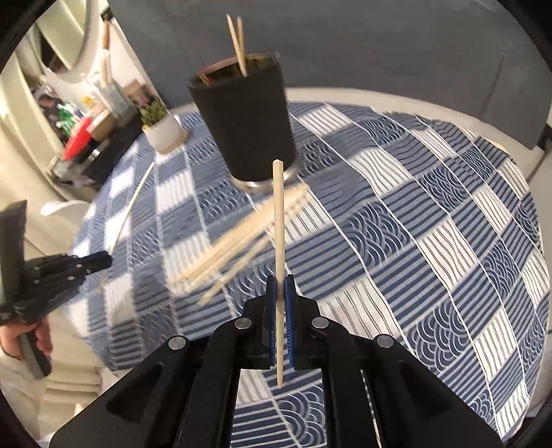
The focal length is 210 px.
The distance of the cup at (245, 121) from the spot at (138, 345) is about 315 millimetres.
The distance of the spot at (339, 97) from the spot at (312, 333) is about 478 millimetres.
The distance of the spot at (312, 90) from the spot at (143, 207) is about 454 millimetres.
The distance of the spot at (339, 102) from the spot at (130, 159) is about 542 millimetres.
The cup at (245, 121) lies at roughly 201 millimetres from the camera.
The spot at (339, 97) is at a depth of 391 millimetres.
